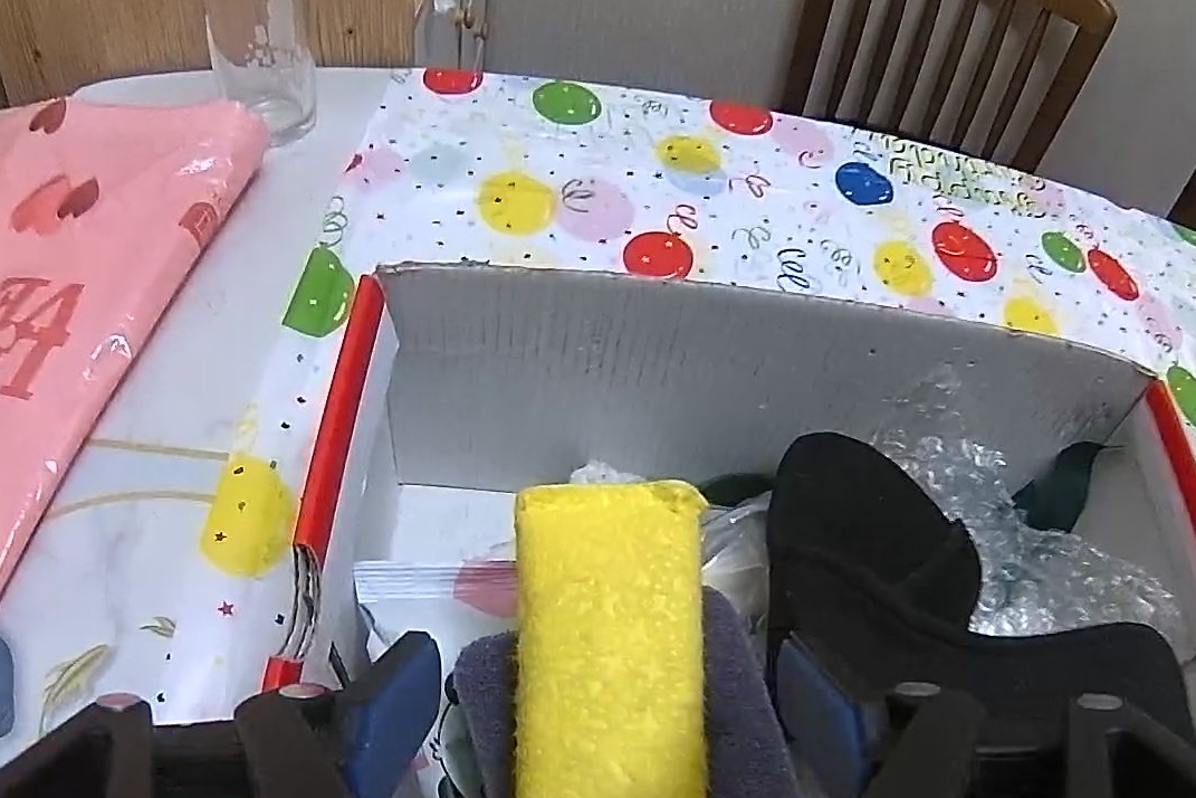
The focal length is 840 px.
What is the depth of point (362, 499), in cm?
23.3
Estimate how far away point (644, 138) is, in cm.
47.2
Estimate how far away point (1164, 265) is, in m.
0.495
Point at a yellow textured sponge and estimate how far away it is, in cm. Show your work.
Position in the image: (609, 705)
Edges: (517, 687), (702, 681)
Apparent size = sqrt((702 - 517)**2 + (687 - 681)**2) = 185 px
Physical size ~ 3.9 cm
Distance = focal length * physical size / apparent size = 840 * 3.9 / 185 = 17.7 cm
